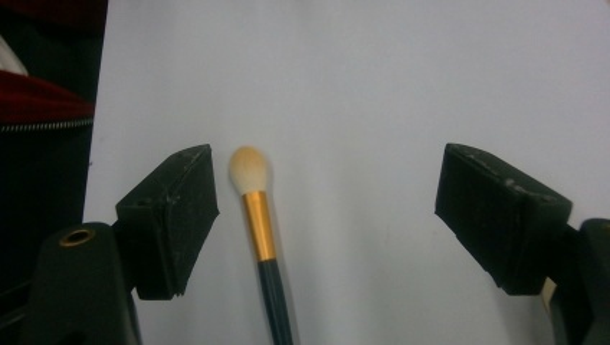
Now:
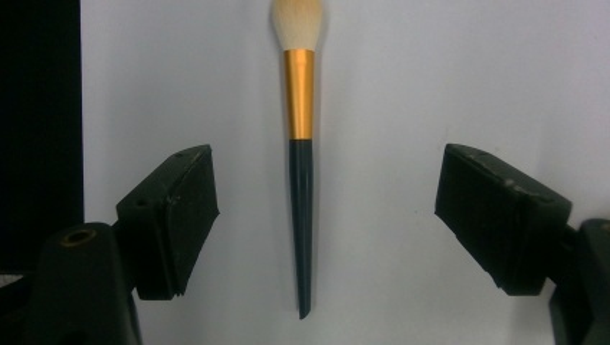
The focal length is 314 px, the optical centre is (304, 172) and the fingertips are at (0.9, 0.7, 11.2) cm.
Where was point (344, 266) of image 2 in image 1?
out of view
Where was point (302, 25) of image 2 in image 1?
[252, 174]
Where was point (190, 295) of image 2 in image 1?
out of view
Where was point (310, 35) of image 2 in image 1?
[259, 180]
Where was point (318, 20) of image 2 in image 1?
[264, 169]
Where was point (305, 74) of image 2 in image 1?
[261, 208]
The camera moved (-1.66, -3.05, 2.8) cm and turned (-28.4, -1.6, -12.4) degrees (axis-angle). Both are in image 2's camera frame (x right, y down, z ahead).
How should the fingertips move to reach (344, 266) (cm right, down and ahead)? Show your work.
Match in image 1: out of view, so can't triangulate
Estimated depth ≈ 18.4 cm
Right of the camera = (x − centre x) × depth / focal length = (344 − 304) × 18.4 / 314 = 2.3 cm
Down from the camera = (y − centre y) × depth / focal length = (266 − 172) × 18.4 / 314 = 5.5 cm
Offset = (right, down, depth) − fingertips = (2.3, 5.5, 18.4) − (0.9, 0.7, 11.2) = (1.4, 4.8, 7.2) cm
Is that point where the fingertips would close? no
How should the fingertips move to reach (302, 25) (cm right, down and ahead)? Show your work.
Match in image 1: (252, 174)
Lens distortion: small
Corrected for the turn = (252, 174) rotated by (28.4, 1.6, 12.4) degrees = (274, -6)
Parallax in y = -6 − 25 = -31 px
Pixels from centre = -6 − 172 = -178 px
Depth = (focal length × move down − pixels from centre × move ahead) / parallax = (314 × (-3.05) − (-178) × 2.8) / (-31) = (-957.7 − (-498.4)) / (-31) = -459.3 / (-31) = 14.8 cm
Right of the camera = (x − centre x) × depth / focal length = (302 − 304) × 14.8 / 314 = -0.1 cm
Down from the camera = (y − centre y) × depth / focal length = (25 − 172) × 14.8 / 314 = -6.9 cm
Offset = (right, down, depth) − fingertips = (-0.1, -6.9, 14.8) − (0.9, 0.7, 11.2) = (-1.0, -7.6, 3.6) cm
Is that point where the fingertips would close? no
